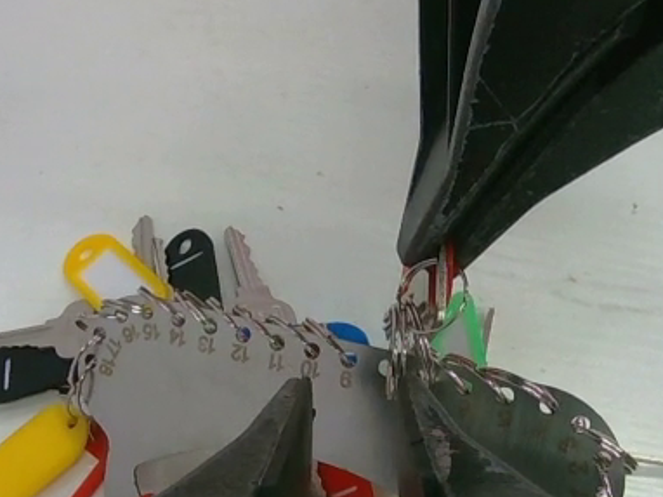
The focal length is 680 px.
Query: How deep is the grey numbered metal plate at (176, 390) relative to the fingertips, in the gripper's pointing direction?
Result: The grey numbered metal plate at (176, 390) is 1.7 cm ahead.
Query: Side offset from my fingertips to the yellow tag at (45, 447)?
Result: Should be 9.3 cm to the left.
Query: How far forward of the tool tip is the yellow tag at (45, 447), along the tool axis?
Result: It's 1.7 cm.
Query: Lateral offset, tool tip to the grey numbered metal plate at (176, 390)?
Result: About 4.7 cm to the left, I think.
